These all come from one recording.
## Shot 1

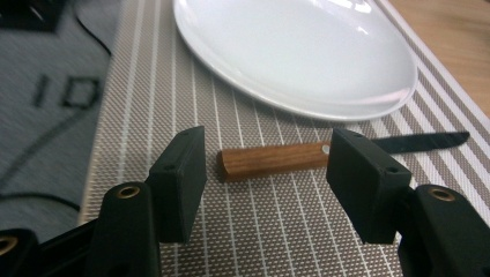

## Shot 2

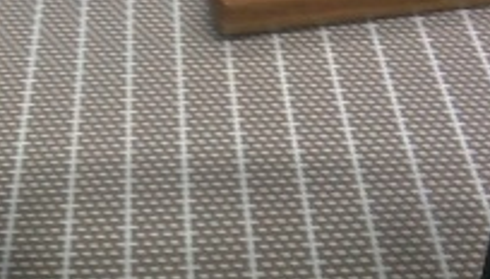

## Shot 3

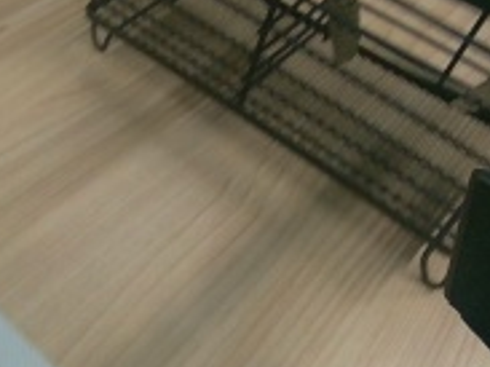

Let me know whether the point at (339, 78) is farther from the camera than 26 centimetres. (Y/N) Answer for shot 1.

N

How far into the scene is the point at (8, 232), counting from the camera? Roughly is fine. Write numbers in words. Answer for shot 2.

ten centimetres

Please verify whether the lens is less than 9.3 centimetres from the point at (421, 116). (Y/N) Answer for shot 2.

N

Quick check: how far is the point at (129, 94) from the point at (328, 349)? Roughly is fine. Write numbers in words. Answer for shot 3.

fifteen centimetres

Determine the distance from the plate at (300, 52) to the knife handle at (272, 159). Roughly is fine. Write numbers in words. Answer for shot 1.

twelve centimetres

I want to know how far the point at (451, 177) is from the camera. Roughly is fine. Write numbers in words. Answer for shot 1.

seventeen centimetres

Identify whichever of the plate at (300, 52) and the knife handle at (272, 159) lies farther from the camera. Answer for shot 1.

the plate

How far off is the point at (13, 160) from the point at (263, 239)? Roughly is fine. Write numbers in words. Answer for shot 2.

six centimetres

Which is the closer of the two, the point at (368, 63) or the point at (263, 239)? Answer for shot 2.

the point at (263, 239)

